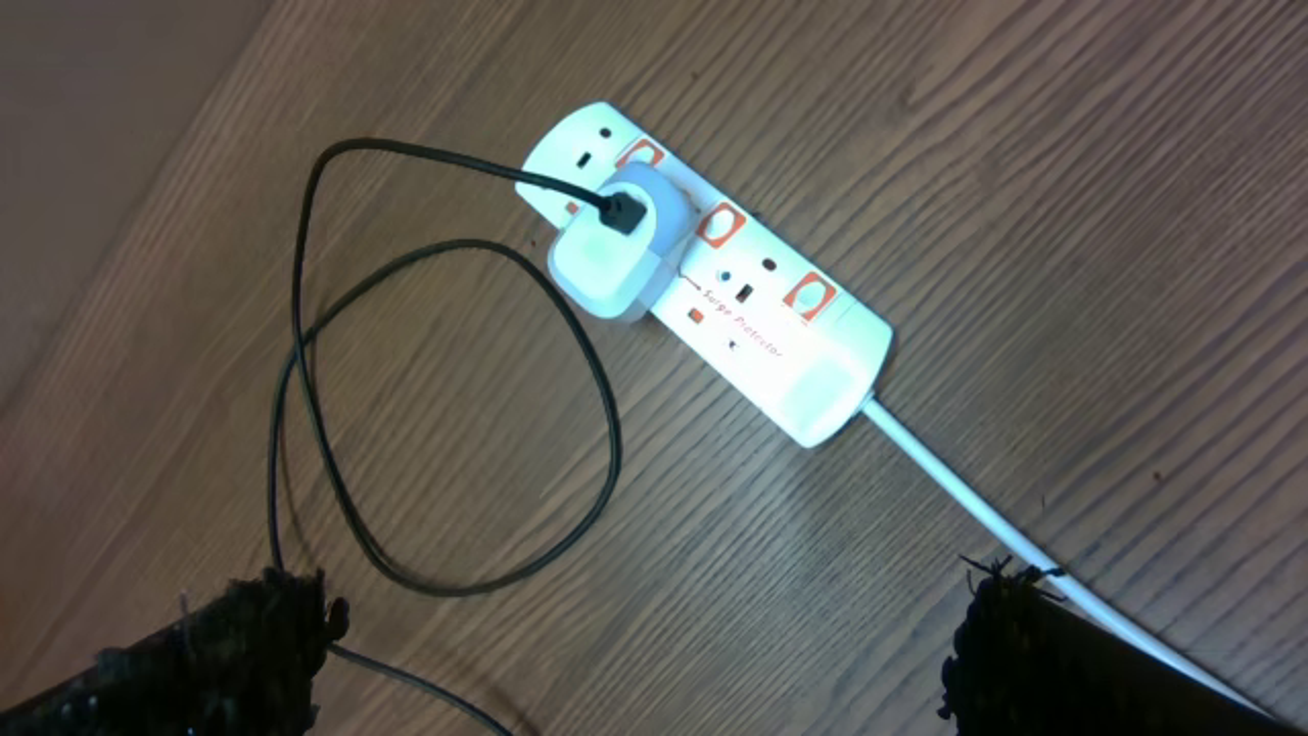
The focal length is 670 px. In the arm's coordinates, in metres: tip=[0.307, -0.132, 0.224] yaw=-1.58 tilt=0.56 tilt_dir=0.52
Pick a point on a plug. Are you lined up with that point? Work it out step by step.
Plug: pixel (620, 246)
Going straight down, the gripper lands at: (799, 462)
Error right in the image ≈ -0.070 m
Error up in the image ≈ 0.096 m
Image right, in the arm's axes = (cos(yaw), sin(yaw)) = (cos(-1.58), sin(-1.58)) = (-0.009, -1.000)
Image up, in the arm's axes = (-sin(yaw), cos(yaw)) = (1.000, -0.009)
Move = error right * image right + error up * image up = -0.070 * (-0.009, -1.000) + 0.096 * (1.000, -0.009) = (0.097, 0.069) m
New position = tip + move = (0.307, -0.132) + (0.097, 0.069) = (0.404, -0.063) m
Distance to move = sqrt(0.097^2 + 0.069^2) = 0.119 m
Lined up (within 0.02 m)? 0.119 >= 0.02, so no
